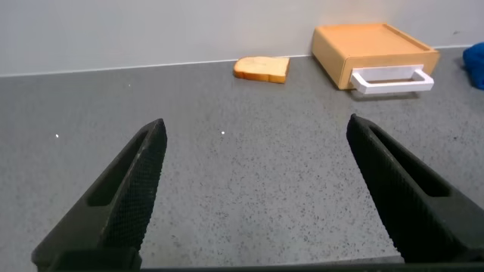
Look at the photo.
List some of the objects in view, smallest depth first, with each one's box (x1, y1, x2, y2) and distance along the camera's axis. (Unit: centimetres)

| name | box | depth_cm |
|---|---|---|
| orange box with drawer | [312, 23, 439, 90] | 52.8 |
| bread slice | [234, 57, 290, 83] | 58.9 |

